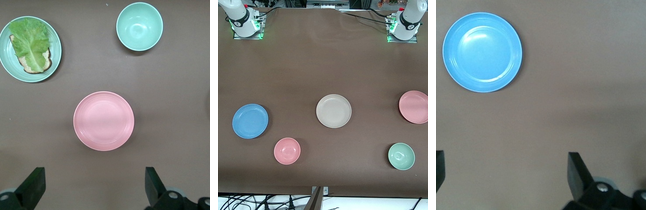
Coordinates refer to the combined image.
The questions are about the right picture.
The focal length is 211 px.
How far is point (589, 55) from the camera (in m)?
0.546
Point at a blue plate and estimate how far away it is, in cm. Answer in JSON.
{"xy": [483, 51], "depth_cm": 54.1}
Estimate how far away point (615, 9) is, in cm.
52.5
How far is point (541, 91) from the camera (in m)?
0.563
